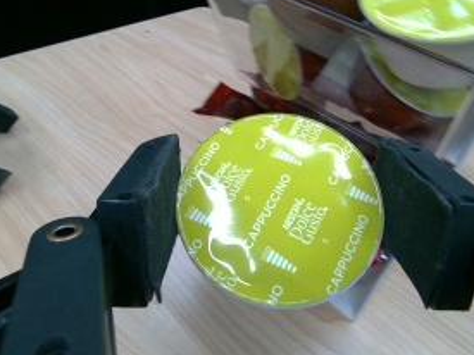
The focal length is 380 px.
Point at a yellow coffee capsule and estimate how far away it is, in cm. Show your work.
Position in the image: (280, 207)
Opposite edges: (178, 211), (381, 211)
Size in the image = 381 - 178 = 203 px
Physical size: about 5.3 cm
Distance = focal length * physical size / size in the image = 380 * 5.3 / 203 = 9.9 cm
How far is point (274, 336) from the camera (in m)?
0.24
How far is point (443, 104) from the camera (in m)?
0.13
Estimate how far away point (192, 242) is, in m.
0.10
